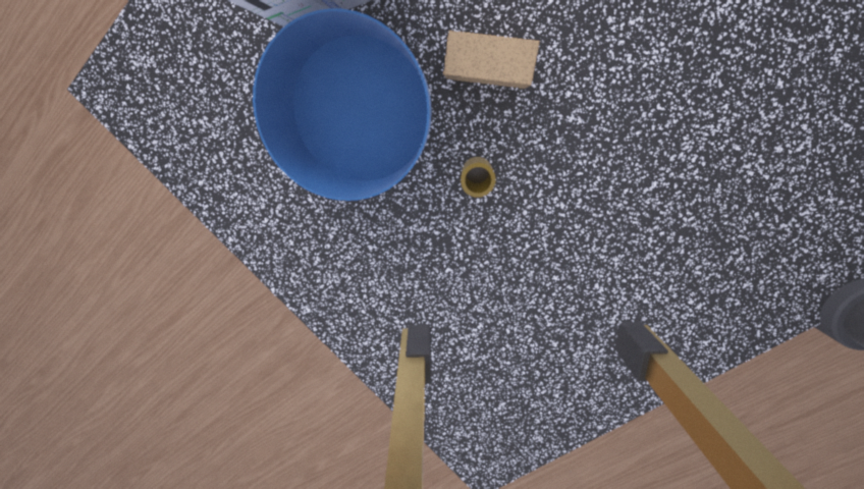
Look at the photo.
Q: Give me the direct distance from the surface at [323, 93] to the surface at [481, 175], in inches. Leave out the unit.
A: 8.1
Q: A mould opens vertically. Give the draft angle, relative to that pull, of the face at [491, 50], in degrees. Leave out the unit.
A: 90
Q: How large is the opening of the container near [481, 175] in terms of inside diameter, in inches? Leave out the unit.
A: 1.1
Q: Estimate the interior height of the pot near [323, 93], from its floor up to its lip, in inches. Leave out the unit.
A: 2.9
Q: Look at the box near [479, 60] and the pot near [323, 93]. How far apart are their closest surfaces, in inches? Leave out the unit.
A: 0.7
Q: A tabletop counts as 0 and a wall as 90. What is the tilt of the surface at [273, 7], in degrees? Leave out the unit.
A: 90
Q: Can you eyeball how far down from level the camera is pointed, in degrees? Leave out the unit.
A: 70
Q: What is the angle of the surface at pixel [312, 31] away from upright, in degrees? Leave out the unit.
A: 5
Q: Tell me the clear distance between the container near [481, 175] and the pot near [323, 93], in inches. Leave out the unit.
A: 1.9
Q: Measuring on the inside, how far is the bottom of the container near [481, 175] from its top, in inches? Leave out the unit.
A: 2.3
